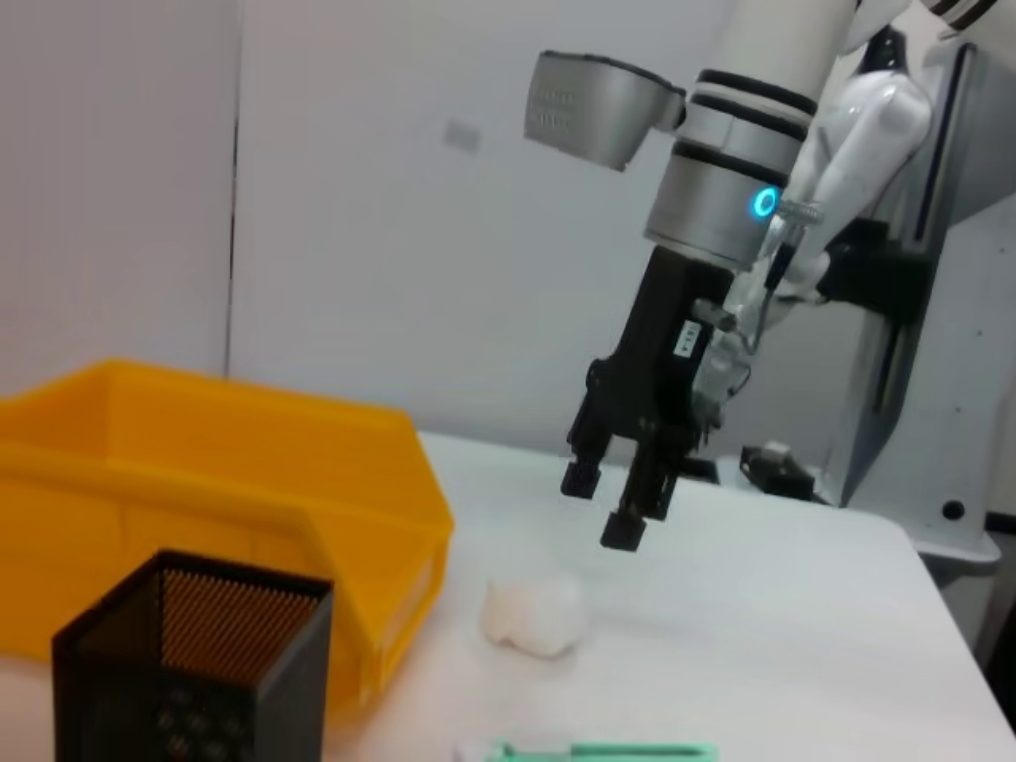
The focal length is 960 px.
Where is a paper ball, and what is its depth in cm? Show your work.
Location: (535, 615)
Edges: (481, 620), (587, 615)
Span in pixels = sqrt((587 - 481)^2 + (620 - 615)^2) = 106 px
Actual span ≈ 6.0 cm
Distance from the camera = focal length * actual span / span in pixels = 960 * 6.0 / 106 = 54.3 cm
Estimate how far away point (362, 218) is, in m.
0.84
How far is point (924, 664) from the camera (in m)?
0.58
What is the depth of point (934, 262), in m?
1.88
